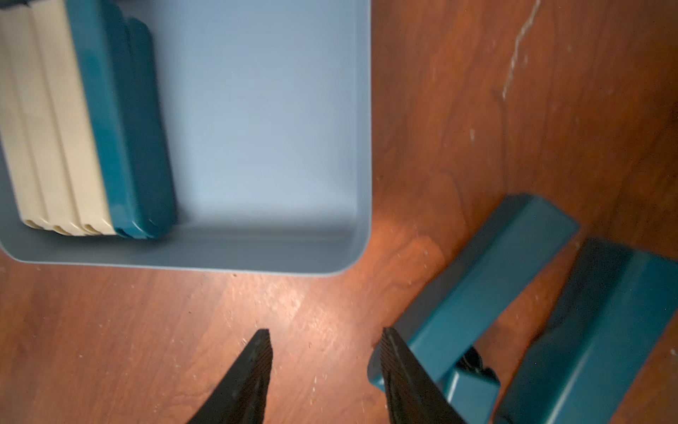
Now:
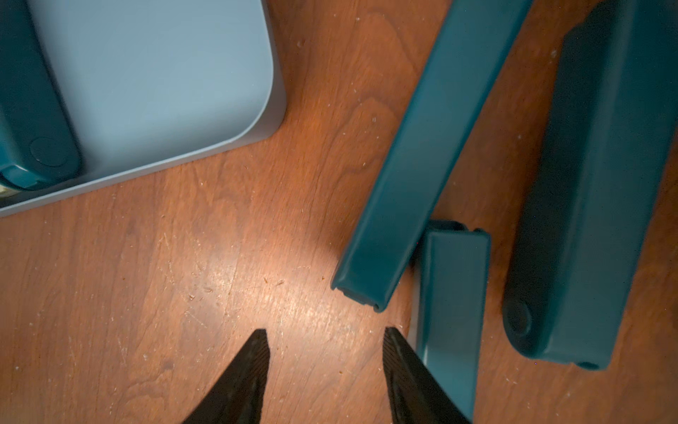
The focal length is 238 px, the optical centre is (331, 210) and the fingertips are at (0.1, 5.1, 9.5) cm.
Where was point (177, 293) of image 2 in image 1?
[233, 336]
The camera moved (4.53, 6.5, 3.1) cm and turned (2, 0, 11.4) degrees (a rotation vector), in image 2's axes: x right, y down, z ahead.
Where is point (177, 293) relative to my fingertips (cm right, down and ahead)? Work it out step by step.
In image 1: (233, 336)
Lens distortion: small
With the camera's turn undone = (233, 336) rotated by (-2, 0, -11.4) degrees = (259, 364)
Shift in x = 259 - 177 = 82 px
Pixels from centre = 259 - 331 = -72 px
Depth = (focal length × move right - pixels from centre × move ahead) / shift = (238 × 4.53 - (-72) × 3.1) / 82 = (1078.14 - (-223.2)) / 82 = 1301.34 / 82 = 15.9 cm
Right of the camera ≈ -10.3 cm
Down from the camera ≈ 5.2 cm
From the fingertips = (right, down, depth) - fingertips = (-10.3, 5.2, 15.9) - (0.1, 5.1, 9.5) = (-10.4, 0.1, 6.4) cm
Would closing now pinch that exact spot? no
